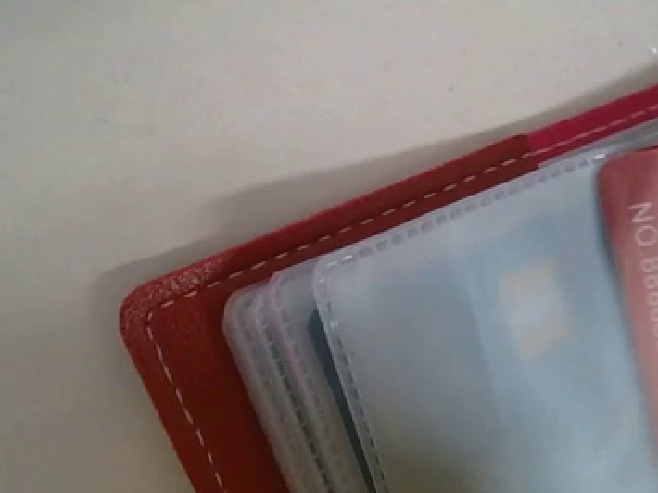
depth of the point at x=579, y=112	10 cm
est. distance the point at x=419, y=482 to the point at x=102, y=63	6 cm
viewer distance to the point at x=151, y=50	9 cm
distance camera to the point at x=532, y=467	9 cm
